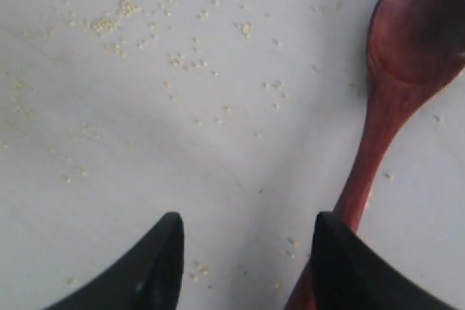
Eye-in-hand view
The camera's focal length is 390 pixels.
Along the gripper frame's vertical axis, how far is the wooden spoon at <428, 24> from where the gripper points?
Move 6.0 centimeters up.
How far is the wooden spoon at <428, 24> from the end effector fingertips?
10.6 centimeters, roughly.
